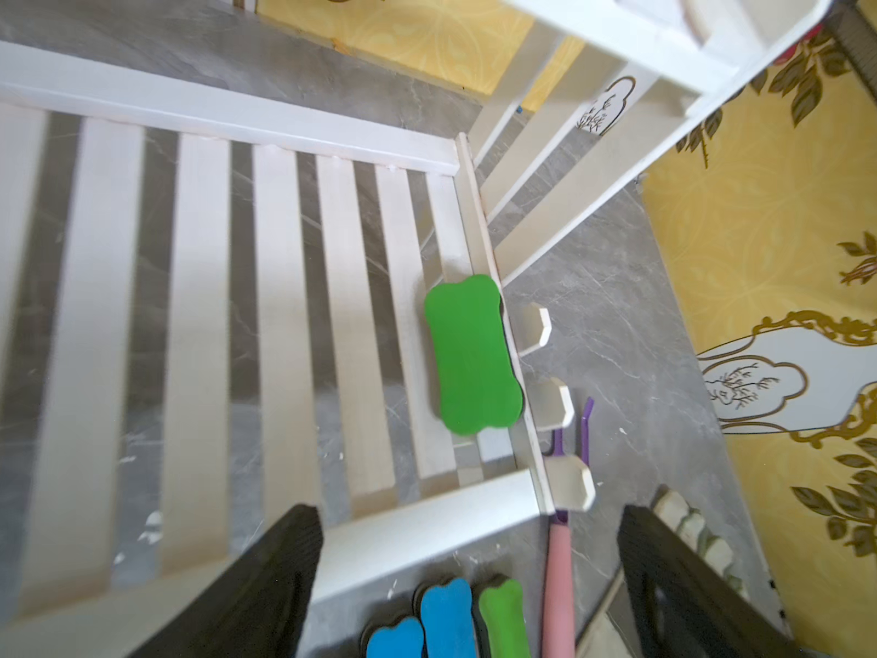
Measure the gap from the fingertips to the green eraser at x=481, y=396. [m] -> 0.079 meters
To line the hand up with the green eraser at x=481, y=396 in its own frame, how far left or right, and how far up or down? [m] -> 0.008 meters right, 0.020 meters down
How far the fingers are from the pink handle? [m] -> 0.272 meters
